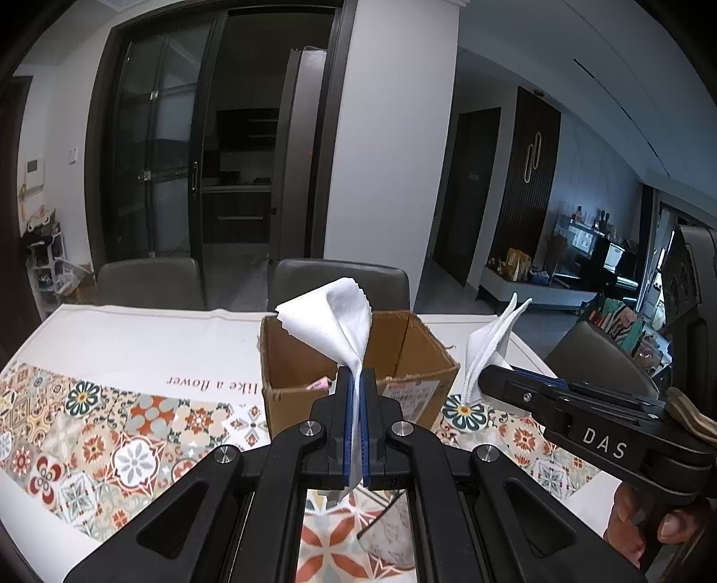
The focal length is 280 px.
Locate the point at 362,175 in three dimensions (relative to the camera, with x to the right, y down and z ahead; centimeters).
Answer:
(3.5, -65.2, 127.6)

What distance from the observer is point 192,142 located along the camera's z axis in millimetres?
1089

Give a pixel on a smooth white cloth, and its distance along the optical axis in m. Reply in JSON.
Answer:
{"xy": [334, 321], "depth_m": 0.133}

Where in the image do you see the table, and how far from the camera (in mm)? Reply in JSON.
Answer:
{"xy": [135, 328], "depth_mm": 509}

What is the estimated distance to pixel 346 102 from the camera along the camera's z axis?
1.079 m

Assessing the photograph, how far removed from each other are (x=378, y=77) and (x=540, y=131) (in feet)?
6.540

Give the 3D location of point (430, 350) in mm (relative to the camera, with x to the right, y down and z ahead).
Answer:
(107, 63, 377)

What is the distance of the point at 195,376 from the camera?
0.431 m

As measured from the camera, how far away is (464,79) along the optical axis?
7.710 ft

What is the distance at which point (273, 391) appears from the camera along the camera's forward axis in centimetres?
25.3

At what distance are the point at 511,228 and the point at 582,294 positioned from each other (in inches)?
50.53

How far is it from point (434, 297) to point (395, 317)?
231.2 centimetres

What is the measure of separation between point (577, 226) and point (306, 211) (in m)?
3.051

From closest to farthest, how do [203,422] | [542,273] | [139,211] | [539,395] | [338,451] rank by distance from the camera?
[338,451], [539,395], [203,422], [139,211], [542,273]

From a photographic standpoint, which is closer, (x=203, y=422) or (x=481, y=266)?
(x=203, y=422)

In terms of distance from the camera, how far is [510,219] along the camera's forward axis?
2.316m

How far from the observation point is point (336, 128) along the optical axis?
1.137 m

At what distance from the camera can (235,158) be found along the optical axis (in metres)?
2.923

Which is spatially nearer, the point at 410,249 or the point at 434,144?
the point at 434,144
